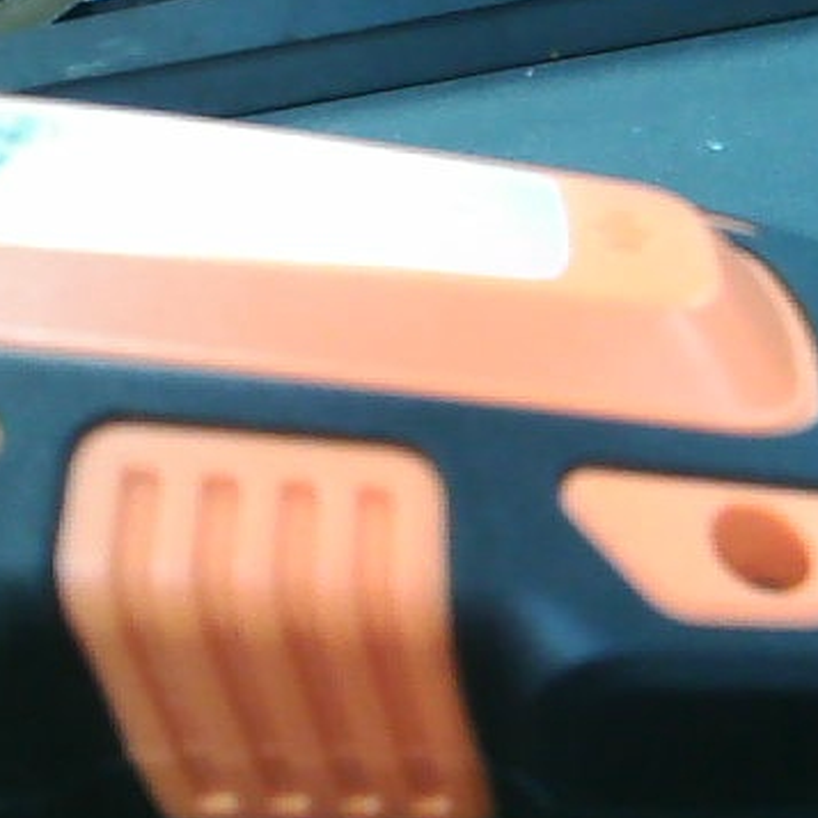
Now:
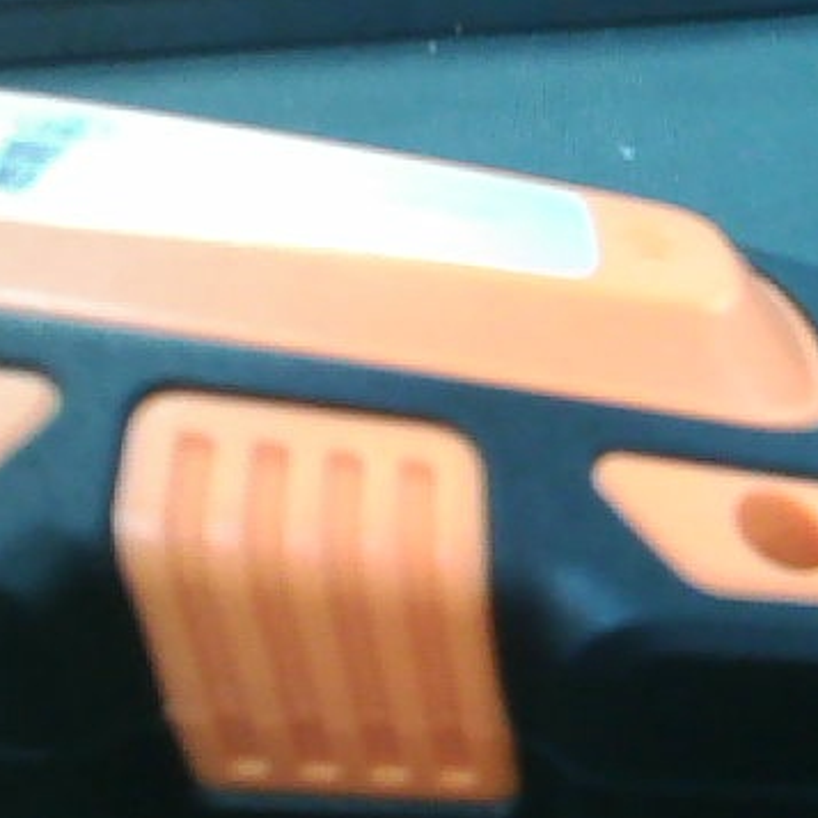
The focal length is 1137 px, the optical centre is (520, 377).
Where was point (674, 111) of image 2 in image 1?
[763, 103]
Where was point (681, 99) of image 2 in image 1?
[770, 92]
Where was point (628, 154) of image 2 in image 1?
[717, 148]
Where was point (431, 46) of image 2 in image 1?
[528, 72]
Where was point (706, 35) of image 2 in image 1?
[796, 31]
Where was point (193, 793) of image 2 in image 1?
on the gripper
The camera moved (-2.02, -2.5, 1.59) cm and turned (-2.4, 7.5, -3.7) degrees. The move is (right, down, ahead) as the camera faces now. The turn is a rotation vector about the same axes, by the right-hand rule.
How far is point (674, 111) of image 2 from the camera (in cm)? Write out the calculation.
Same point in image 1: (763, 103)
Lens distortion: small
With the camera's turn undone = (763, 103) rotated by (2.4, -7.5, 3.7) degrees = (631, 70)
Disparity in x = 631 − 674 = -43 px
Pixels from centre = 631 − 520 = 111 px
Depth = (focal length × move right − pixels from centre × move ahead) ÷ disparity = (1137 × (-2.02) − 111 × 1.59) ÷ (-43) = (-2296.74 − 176.49) ÷ (-43) = -2473.23 ÷ (-43) = 57.5 cm
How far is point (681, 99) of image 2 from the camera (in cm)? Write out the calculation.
Same point in image 1: (770, 92)
Lens distortion: small
With the camera's turn undone = (770, 92) rotated by (2.4, -7.5, 3.7) degrees = (639, 59)
Disparity in x = 639 − 681 = -42 px
Pixels from centre = 639 − 520 = 119 px
Depth = (focal length × move right − pixels from centre × move ahead) ÷ disparity = (1137 × (-2.02) − 119 × 1.59) ÷ (-42) = (-2296.74 − 189.21) ÷ (-42) = -2485.95 ÷ (-42) = 59.2 cm
